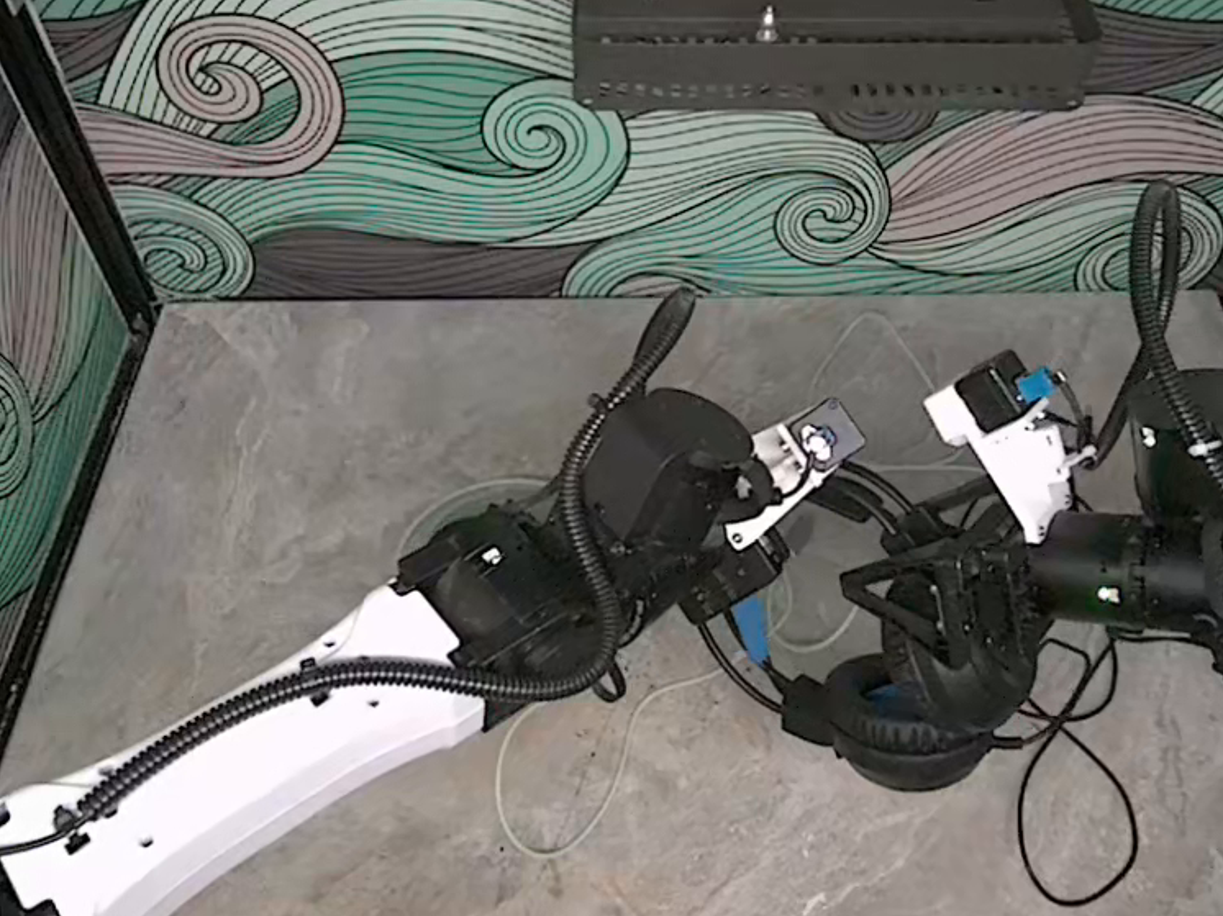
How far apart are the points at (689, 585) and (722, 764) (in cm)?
36.2
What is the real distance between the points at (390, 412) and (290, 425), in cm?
9.6
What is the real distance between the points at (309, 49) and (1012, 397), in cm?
75.2
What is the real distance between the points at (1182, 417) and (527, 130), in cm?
76.1
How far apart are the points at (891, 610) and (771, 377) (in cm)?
57.1
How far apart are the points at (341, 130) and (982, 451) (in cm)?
76.0
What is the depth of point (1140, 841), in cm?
88.2
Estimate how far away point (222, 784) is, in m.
0.447
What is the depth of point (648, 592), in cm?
56.5
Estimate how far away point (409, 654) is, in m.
0.490
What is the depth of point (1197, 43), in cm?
107.1
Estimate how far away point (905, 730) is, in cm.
69.2
